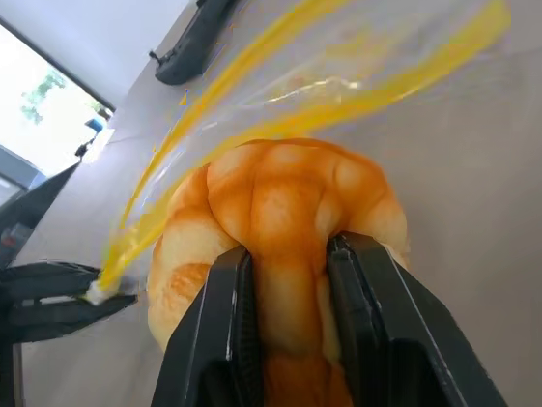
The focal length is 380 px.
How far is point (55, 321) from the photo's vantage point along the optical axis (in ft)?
0.513

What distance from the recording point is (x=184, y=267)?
0.303 ft

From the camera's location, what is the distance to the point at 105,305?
15.4 cm

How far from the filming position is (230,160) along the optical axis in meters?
0.102

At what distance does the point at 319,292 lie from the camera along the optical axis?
0.255ft

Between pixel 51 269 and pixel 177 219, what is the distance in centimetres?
9.6

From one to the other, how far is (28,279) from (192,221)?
0.367ft

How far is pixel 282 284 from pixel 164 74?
0.492 meters

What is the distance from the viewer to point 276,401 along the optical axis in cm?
7.6

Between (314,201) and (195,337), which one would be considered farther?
(314,201)

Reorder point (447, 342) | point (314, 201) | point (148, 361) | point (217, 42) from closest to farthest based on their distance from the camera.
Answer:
point (447, 342)
point (314, 201)
point (148, 361)
point (217, 42)

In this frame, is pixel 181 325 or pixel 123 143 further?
pixel 123 143

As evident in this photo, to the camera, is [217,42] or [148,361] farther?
[217,42]

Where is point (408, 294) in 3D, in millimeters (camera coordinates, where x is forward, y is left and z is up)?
(66, -24, -16)

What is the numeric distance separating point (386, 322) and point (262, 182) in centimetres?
4.3

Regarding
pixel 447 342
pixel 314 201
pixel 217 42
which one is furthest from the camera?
pixel 217 42

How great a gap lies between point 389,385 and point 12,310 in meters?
0.171

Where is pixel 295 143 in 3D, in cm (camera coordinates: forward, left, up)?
(10.4, -0.7, 1.6)

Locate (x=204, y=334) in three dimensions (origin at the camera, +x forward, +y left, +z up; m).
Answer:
(0.063, 0.011, -0.022)

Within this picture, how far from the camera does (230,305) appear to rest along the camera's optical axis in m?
0.067

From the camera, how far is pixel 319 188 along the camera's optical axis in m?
0.089

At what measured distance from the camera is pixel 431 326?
6.2 cm
